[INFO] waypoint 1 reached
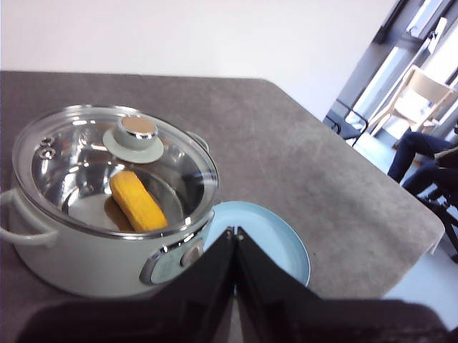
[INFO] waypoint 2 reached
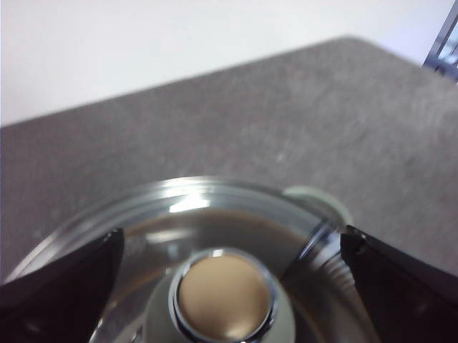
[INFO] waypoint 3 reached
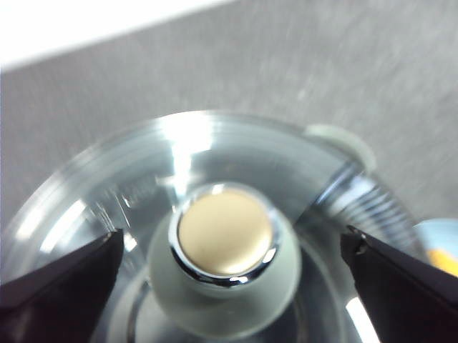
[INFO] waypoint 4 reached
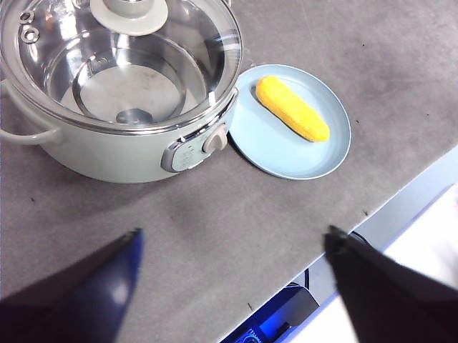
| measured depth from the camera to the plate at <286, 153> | 47.5 cm. |
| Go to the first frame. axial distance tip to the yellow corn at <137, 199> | 27.7 cm. |
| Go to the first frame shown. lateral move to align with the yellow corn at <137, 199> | Left by 12.8 cm. |
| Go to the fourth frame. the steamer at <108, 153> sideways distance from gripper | Left by 12.3 cm. |
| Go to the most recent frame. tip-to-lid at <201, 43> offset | Left by 4.1 cm, up by 8.0 cm, forward by 32.4 cm. |
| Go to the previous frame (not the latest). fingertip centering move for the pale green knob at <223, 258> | Left by 0.4 cm, down by 0.7 cm. |
